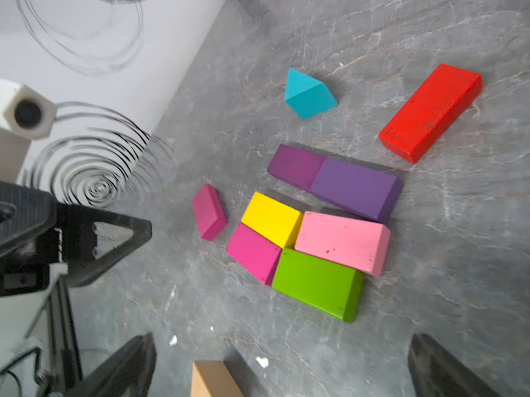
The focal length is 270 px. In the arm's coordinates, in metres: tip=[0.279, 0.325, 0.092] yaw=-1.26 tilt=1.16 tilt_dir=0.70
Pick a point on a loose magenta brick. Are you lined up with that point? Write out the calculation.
Loose magenta brick: at (209, 211)
Spot straight below the gripper: (382, 358)
Offset right in the picture ≈ -0.153 m
Offset up in the picture ≈ 0.128 m
Picture right, in the arm's axes = (cos(yaw), sin(yaw)) = (cos(-1.26), sin(-1.26)) = (0.306, -0.952)
Picture up, in the arm's axes = (-sin(yaw), cos(yaw)) = (0.952, 0.306)
Move = offset right * picture right + offset up * picture up = -0.153 * (0.306, -0.952) + 0.128 * (0.952, 0.306) = (0.075, 0.185) m
Goal = tip + move = (0.279, 0.325) + (0.075, 0.185) = (0.354, 0.510) m
Distance to move = sqrt(0.075^2 + 0.185^2) = 0.200 m
Lined up (within 0.02 m)? 0.200 >= 0.02, so no
